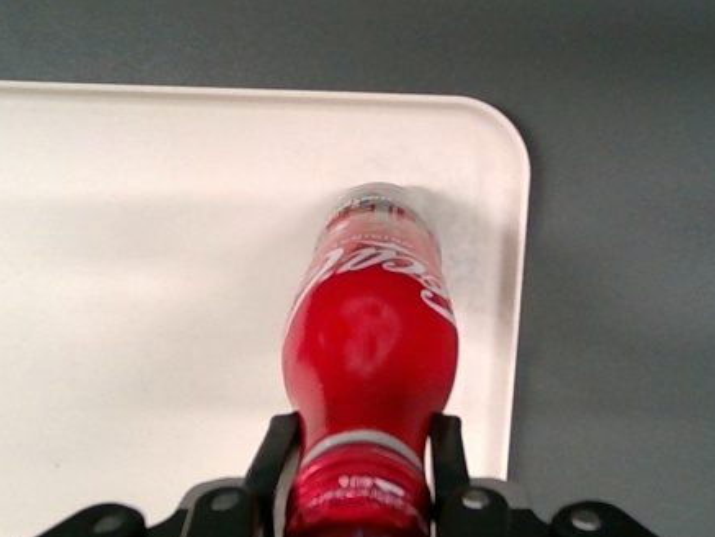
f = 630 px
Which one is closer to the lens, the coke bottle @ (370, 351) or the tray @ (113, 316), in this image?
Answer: the coke bottle
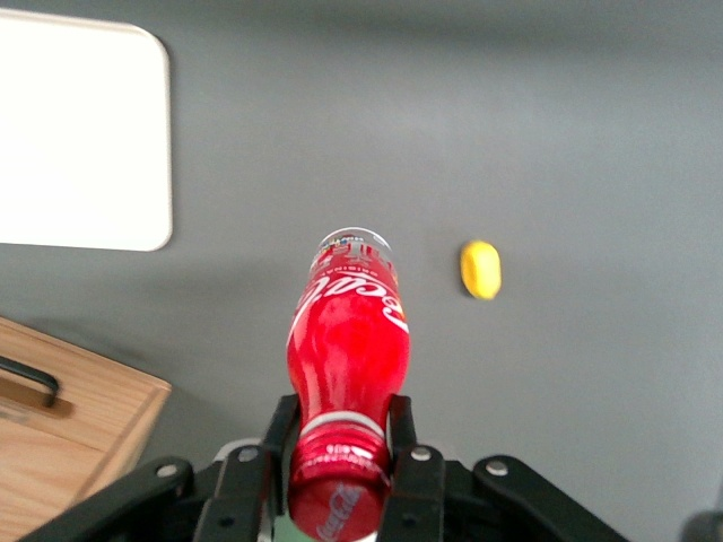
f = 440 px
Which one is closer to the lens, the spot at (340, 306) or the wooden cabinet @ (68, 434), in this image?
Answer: the spot at (340, 306)
